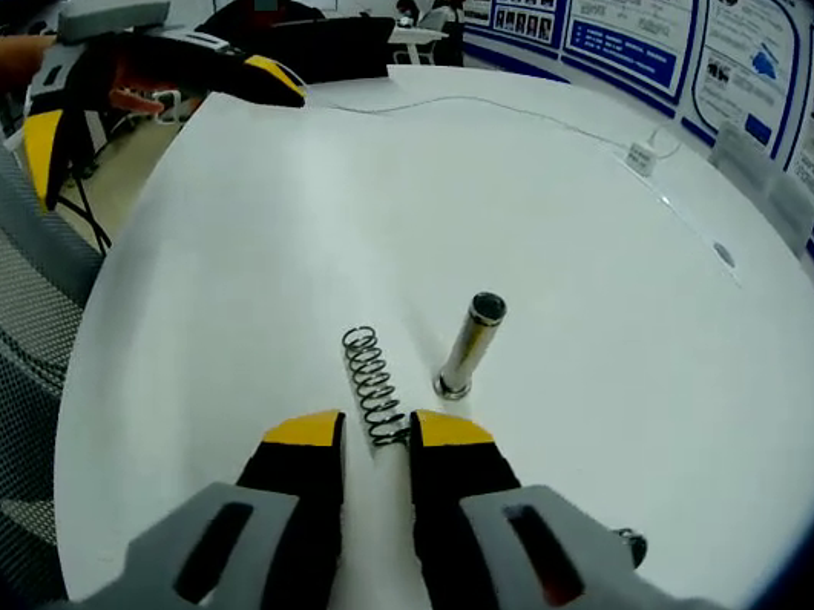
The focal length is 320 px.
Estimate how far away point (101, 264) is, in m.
0.181
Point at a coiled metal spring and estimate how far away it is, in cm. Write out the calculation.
Pixel: (371, 385)
Edge pixels: (352, 393), (391, 382)
Size in pixels = sqrt((391 - 352)^2 + (393 - 382)^2) = 41 px
Actual size: about 1.7 cm
Distance from the camera = focal length * actual size / size in pixels = 320 * 1.7 / 41 = 13.3 cm
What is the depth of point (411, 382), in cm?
13.5
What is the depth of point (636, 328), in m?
0.151
